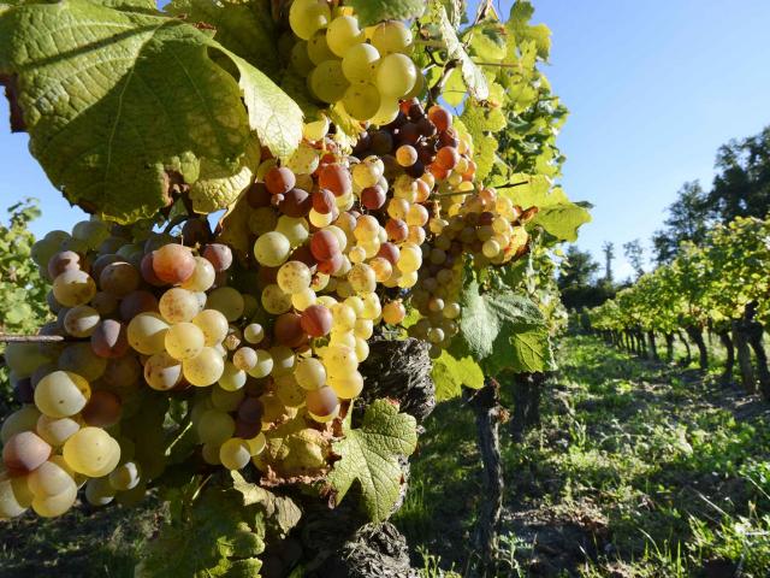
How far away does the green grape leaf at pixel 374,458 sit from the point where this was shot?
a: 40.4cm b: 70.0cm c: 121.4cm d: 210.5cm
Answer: a
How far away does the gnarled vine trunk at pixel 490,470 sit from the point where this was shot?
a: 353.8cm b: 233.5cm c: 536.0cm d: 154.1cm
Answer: d
